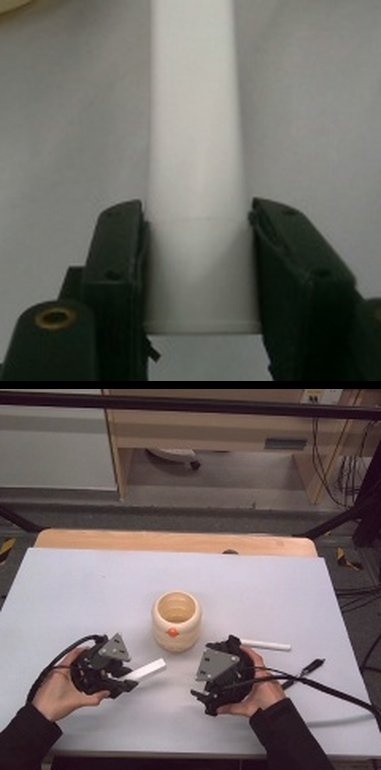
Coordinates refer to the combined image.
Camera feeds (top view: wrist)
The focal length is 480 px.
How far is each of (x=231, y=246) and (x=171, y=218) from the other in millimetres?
11

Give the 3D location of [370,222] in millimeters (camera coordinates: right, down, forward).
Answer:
(59, 11, 163)

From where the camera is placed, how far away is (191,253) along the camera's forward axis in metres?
0.080

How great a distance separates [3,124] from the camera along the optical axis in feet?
0.528

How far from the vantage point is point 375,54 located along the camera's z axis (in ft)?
0.599

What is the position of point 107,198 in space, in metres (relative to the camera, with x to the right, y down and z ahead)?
(-0.028, 0.003, 0.156)

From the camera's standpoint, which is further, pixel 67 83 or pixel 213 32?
pixel 67 83

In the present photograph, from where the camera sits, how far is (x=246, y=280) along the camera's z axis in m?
0.081

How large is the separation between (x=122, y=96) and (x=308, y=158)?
2.65 inches

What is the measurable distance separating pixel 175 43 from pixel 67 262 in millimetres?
84

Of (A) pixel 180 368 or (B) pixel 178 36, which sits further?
(A) pixel 180 368

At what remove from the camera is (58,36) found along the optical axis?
0.173 m

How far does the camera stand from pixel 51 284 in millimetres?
146

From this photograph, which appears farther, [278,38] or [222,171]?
[278,38]

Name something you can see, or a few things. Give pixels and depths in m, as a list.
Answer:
- flat white plastic bar (196, 147): 0.086 m

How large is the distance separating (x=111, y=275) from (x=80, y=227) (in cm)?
8.8

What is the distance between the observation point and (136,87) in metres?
0.170

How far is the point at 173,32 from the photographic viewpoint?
3.67 inches
